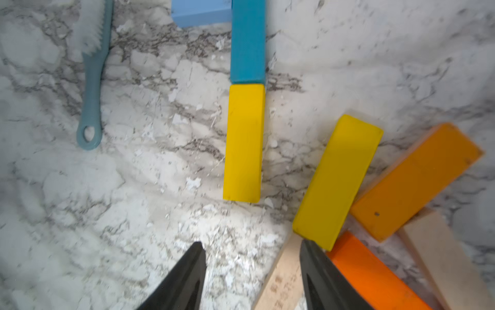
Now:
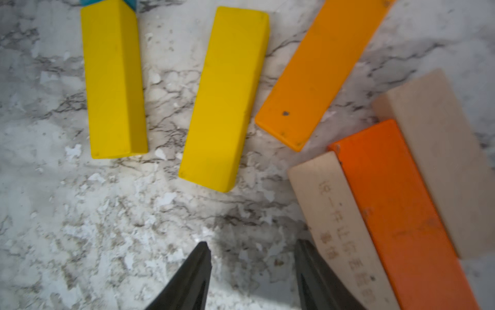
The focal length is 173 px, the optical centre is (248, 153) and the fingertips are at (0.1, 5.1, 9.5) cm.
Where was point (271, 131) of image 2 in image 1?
[362, 222]
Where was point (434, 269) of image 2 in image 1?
out of view
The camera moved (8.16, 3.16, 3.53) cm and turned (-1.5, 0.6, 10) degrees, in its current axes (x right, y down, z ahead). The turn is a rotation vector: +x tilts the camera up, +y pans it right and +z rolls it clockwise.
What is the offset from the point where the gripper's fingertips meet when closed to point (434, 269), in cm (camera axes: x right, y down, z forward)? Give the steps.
Match in image 1: out of view, so can't triangulate
Depth ≈ 7.5 cm
Right of the camera ≈ 8.1 cm
Down from the camera ≈ 4.7 cm
Offset = (right, down, depth) - fingertips = (8.1, 4.7, 7.5) - (0.1, 5.1, 9.5) = (8.0, -0.4, -2.0) cm
Would the fingertips close on that exact spot? no
